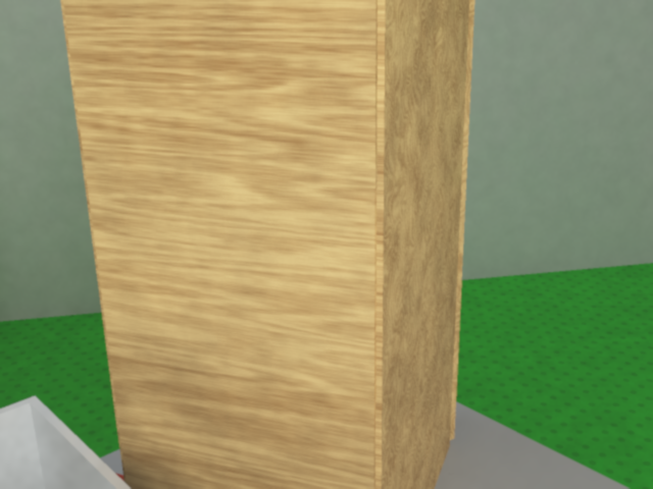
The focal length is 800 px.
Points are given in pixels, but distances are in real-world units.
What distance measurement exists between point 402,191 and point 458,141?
206mm

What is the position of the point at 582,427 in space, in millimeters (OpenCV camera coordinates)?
(792, 568, 2494)

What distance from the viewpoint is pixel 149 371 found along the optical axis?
641 millimetres

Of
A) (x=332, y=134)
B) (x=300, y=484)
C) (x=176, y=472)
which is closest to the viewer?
(x=332, y=134)

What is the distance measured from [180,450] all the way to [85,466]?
7.7 centimetres

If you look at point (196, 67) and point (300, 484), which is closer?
point (196, 67)

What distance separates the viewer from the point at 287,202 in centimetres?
54.5

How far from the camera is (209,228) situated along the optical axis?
57.4 cm

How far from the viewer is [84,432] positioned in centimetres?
251.7

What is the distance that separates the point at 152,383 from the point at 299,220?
0.660ft

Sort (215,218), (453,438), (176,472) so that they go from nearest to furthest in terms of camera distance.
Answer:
1. (215,218)
2. (176,472)
3. (453,438)

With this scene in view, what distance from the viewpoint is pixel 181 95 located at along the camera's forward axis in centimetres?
54.4

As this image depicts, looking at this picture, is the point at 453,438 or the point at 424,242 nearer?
the point at 424,242

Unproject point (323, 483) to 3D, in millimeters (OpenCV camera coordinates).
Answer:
(-2, 184, 620)

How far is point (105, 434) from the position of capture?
250.4 cm

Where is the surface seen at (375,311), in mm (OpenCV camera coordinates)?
(34, 46, 554)

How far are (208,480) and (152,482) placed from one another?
5.7cm

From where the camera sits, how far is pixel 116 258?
61.2 centimetres

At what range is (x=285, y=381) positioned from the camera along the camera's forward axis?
598mm

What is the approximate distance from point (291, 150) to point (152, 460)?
30.9 cm

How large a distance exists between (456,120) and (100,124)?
1.060 ft

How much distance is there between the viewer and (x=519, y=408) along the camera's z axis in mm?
2601

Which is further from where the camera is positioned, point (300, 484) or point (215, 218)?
point (300, 484)
